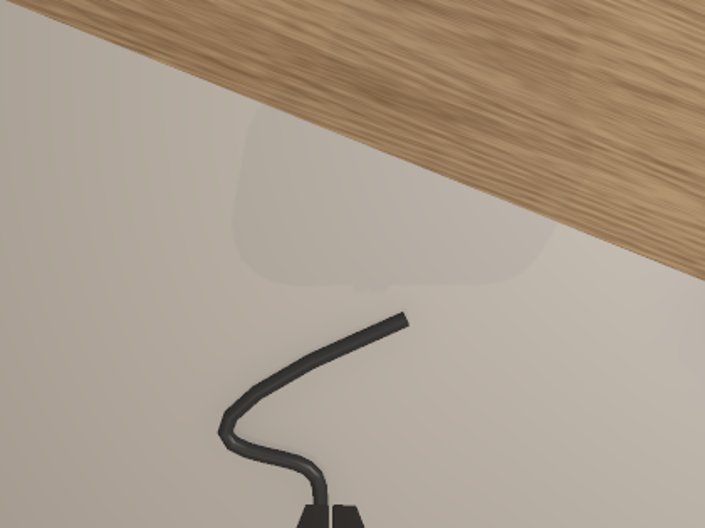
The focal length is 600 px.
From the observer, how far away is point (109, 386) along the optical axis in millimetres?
238

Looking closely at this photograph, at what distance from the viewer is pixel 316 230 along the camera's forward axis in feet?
0.775

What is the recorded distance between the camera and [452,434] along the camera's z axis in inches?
9.74

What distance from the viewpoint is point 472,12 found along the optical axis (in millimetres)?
232

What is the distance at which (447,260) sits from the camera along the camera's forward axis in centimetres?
24.0

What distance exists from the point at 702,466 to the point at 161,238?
240 millimetres

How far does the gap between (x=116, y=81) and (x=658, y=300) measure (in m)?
0.230

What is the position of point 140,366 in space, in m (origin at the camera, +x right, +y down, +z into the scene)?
(-0.086, 0.042, 0.238)

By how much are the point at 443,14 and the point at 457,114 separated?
0.038 meters

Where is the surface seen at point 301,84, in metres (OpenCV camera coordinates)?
(-0.020, -0.069, 0.231)

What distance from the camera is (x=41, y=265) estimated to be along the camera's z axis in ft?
0.761

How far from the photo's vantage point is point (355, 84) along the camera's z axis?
0.232 metres

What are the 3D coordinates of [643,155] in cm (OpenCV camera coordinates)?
(11.3, -4.2, 24.0)

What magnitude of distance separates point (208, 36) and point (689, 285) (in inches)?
8.36

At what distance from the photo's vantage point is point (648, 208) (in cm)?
24.3

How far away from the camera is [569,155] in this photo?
0.784 feet
